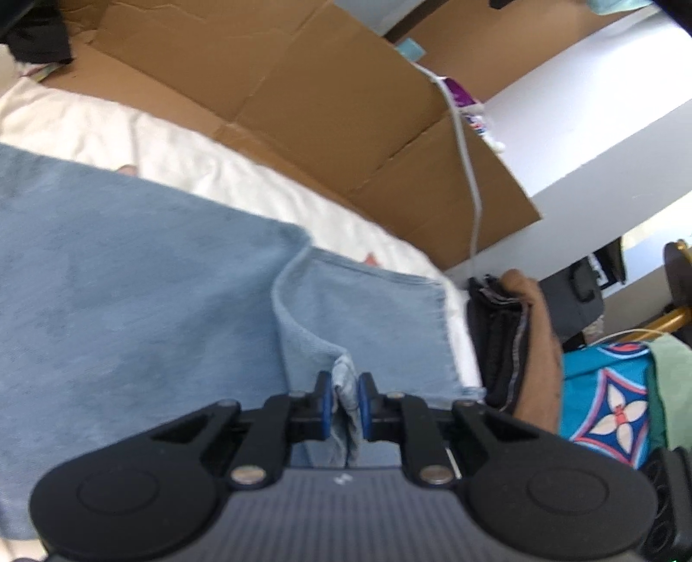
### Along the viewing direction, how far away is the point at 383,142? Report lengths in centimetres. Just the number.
41.1

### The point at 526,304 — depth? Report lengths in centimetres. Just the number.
44.7

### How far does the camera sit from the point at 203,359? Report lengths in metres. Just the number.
0.197

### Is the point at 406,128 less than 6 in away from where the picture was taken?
No.

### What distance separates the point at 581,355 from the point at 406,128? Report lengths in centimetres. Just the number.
59.3

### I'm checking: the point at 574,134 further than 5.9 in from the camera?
Yes.

